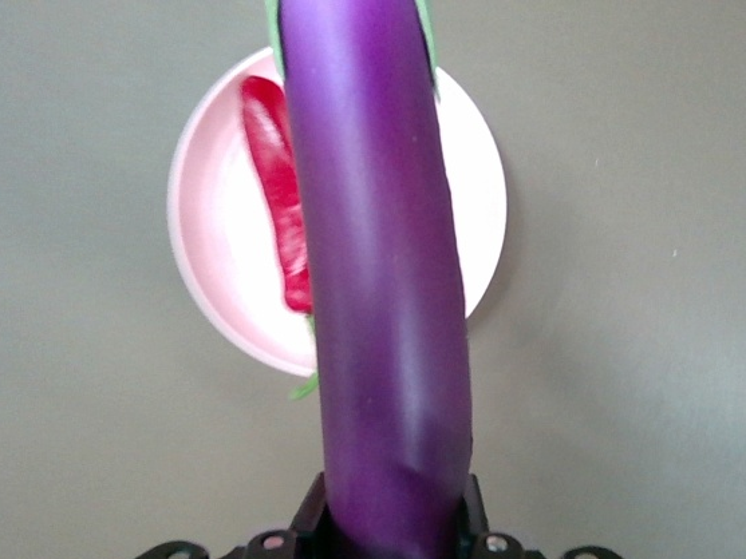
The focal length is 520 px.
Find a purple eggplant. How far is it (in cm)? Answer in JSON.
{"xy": [387, 286], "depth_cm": 11.4}
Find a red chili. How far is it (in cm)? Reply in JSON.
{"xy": [261, 96], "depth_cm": 28.0}
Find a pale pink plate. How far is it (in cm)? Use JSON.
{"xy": [220, 230], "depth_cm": 32.4}
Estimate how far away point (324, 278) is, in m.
0.118
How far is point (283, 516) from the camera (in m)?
0.352
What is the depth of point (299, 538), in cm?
12.0
